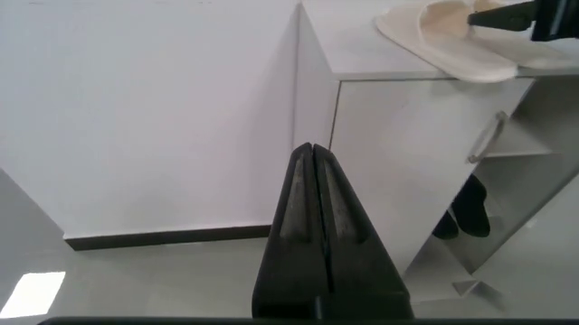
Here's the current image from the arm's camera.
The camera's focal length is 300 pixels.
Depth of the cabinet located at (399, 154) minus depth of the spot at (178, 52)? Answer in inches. -3.3 inches
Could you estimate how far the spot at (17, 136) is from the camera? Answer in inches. 23.0 inches
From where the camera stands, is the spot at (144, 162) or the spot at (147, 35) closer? the spot at (147, 35)
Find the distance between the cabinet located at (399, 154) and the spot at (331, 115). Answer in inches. 5.2 inches
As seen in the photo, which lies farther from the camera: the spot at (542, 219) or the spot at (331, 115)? the spot at (542, 219)
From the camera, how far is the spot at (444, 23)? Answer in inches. 15.1 inches
